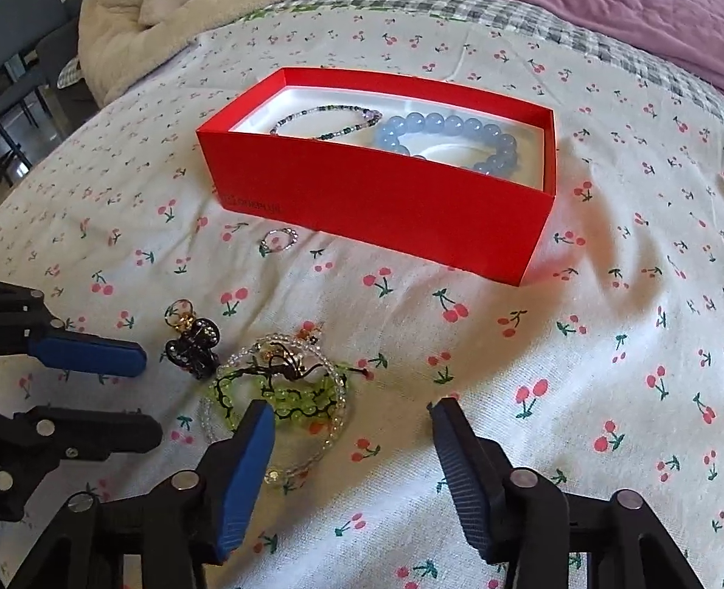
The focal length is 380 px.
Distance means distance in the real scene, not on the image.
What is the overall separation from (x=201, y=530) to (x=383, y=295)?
5.06 inches

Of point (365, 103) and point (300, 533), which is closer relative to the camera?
point (300, 533)

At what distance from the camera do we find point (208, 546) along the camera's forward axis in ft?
0.19

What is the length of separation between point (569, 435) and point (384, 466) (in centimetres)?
7.7

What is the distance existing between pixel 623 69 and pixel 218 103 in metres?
0.42

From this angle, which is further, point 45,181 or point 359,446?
point 45,181

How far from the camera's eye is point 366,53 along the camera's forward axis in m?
0.34

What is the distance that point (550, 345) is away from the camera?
0.13 metres

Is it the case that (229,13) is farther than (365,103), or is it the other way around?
(229,13)

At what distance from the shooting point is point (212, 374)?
15.5 centimetres

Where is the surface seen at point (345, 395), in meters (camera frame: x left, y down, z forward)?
(0.007, 0.040, 0.147)

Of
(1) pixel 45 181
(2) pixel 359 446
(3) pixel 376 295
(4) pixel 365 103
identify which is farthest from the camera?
(1) pixel 45 181

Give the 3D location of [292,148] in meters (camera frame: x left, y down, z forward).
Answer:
(0.031, -0.067, 0.161)

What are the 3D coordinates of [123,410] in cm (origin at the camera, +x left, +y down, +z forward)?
(11.1, 5.3, 14.3)

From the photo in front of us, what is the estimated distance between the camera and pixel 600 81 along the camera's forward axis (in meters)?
0.27

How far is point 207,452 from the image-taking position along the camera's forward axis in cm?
8.4

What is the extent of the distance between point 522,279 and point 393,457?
0.11 metres

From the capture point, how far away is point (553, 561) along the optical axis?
49mm

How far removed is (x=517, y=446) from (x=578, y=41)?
1.422 ft

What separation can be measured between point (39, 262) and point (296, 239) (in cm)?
21.5

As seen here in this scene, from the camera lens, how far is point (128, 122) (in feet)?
1.13

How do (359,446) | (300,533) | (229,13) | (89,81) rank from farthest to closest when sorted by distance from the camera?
1. (89,81)
2. (229,13)
3. (359,446)
4. (300,533)

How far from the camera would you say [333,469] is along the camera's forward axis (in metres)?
0.12
